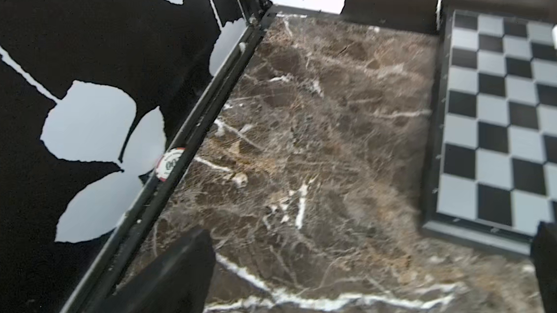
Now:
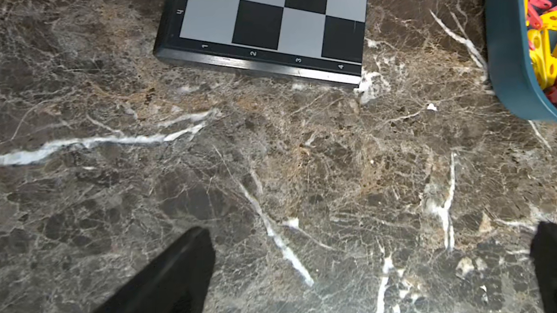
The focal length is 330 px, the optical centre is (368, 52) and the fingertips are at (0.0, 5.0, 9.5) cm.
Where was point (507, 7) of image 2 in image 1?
out of view
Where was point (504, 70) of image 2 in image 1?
out of view
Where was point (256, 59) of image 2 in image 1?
[497, 236]
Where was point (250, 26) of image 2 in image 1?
[488, 205]
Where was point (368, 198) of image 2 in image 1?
out of view
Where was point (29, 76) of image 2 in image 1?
[331, 236]
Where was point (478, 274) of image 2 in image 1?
out of view
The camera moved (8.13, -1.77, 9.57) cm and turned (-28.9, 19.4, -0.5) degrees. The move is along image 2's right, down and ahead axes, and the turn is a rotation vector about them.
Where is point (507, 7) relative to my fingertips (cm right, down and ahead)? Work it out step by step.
Match in image 1: out of view, so can't triangulate
Depth by eye ≈ 28.7 cm
Right of the camera ≈ 12.1 cm
Down from the camera ≈ -3.7 cm
From the fingertips = (right, down, depth) - fingertips = (12.1, -3.7, 28.7) - (0.0, 5.0, 9.5) = (12.1, -8.7, 19.2) cm
Between the fingers? no
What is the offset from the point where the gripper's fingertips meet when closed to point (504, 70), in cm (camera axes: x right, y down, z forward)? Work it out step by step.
Match in image 1: out of view, so can't triangulate
Depth by eye ≈ 28.9 cm
Right of the camera = (x - centre x) * depth / focal length = (504 - 368) * 28.9 / 330 = 11.9 cm
Down from the camera = (y - centre y) * depth / focal length = (70 - 52) * 28.9 / 330 = 1.6 cm
From the fingertips = (right, down, depth) - fingertips = (11.9, 1.6, 28.9) - (0.0, 5.0, 9.5) = (11.9, -3.4, 19.4) cm
Between the fingers? no
